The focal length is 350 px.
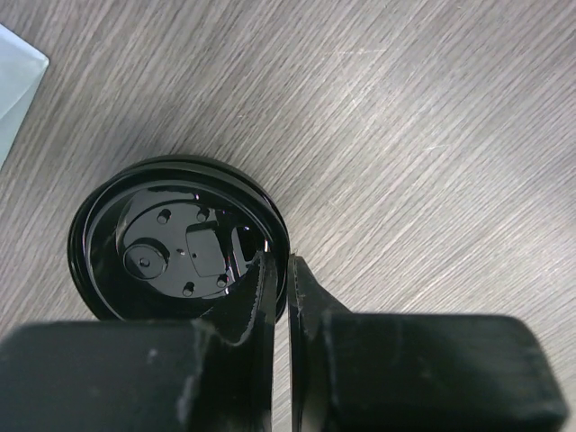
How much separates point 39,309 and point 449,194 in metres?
0.236

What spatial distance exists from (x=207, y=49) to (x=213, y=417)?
0.143m

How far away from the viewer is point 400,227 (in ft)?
0.586

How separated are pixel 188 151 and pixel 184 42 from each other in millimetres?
46

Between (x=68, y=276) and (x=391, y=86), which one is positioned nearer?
(x=391, y=86)

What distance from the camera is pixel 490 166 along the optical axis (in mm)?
164

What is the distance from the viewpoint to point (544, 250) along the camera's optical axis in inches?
7.22

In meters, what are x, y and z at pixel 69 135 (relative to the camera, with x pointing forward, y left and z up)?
(0.161, 0.101, 0.038)

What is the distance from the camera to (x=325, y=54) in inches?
5.72

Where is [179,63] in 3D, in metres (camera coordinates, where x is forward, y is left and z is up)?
(0.147, 0.046, 0.065)

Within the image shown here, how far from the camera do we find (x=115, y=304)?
0.151 m

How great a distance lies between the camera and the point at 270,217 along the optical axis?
14.6 centimetres

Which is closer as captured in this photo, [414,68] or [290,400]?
[414,68]

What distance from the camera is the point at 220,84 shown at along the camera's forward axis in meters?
0.151

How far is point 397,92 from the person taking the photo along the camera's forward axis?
151mm

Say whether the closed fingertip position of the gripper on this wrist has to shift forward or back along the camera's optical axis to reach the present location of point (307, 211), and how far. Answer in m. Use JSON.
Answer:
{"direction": "forward", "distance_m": 0.027}

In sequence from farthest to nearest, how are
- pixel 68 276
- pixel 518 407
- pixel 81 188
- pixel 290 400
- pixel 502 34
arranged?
pixel 290 400 > pixel 68 276 > pixel 81 188 > pixel 502 34 > pixel 518 407

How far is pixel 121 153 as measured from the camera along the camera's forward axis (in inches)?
6.47

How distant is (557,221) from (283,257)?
14.1cm

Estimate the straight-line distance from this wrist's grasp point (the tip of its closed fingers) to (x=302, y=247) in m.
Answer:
0.037

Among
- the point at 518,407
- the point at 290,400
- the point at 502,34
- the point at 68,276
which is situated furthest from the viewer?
the point at 290,400

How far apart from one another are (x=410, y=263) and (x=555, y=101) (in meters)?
0.097

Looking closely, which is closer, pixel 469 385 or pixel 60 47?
pixel 469 385

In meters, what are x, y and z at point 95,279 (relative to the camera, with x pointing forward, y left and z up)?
(0.146, 0.080, -0.026)

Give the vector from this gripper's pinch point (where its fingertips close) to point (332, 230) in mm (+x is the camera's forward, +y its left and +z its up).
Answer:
(31, -26, 12)

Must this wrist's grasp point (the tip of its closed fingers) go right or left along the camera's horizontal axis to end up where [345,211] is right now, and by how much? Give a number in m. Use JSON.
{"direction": "right", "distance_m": 0.031}

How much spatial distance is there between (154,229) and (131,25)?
83 mm
